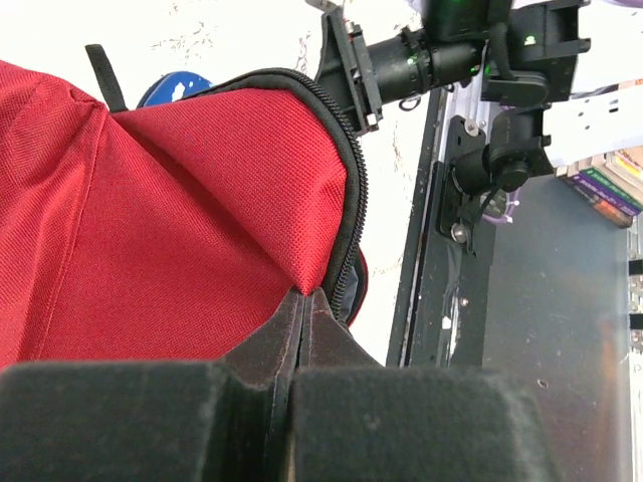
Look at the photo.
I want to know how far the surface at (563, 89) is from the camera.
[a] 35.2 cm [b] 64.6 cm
[a]
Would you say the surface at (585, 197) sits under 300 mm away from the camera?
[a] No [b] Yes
[a]
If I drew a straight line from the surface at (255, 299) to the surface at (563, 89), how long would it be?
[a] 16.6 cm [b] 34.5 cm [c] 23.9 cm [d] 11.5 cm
[b]
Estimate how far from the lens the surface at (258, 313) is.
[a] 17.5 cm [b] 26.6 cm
[a]
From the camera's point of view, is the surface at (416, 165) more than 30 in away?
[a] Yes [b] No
[b]
